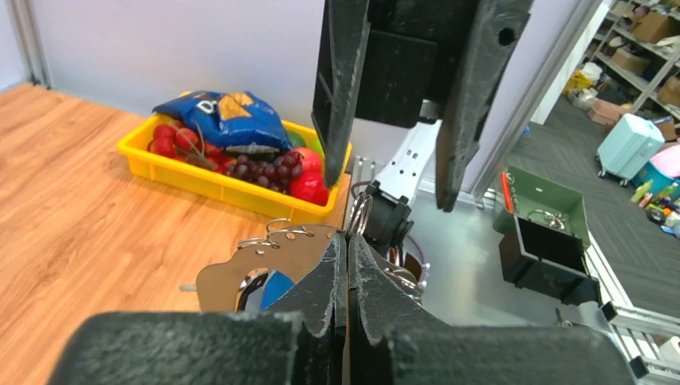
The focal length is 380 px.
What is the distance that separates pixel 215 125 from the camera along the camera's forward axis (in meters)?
0.686

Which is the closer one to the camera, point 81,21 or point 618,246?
point 81,21

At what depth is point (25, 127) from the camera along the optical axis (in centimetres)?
70.0

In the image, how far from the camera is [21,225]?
542 millimetres

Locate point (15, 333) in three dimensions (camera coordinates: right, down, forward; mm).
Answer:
(-364, 158, 434)

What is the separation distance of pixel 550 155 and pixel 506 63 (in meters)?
3.604

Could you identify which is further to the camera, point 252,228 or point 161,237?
point 252,228

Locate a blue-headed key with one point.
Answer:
(274, 290)

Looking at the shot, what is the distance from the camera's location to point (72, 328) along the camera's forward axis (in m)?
0.452

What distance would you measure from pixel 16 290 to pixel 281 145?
0.429m

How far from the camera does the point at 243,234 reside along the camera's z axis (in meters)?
0.632

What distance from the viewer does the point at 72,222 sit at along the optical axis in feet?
1.859

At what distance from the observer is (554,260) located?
743 mm

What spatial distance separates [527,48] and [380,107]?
628mm

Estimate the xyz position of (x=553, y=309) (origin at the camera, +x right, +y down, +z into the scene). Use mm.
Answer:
(382, 209, 668)

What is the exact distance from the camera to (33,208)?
1.870 ft

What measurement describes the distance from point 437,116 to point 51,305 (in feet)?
1.669

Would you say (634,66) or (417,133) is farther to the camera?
(634,66)
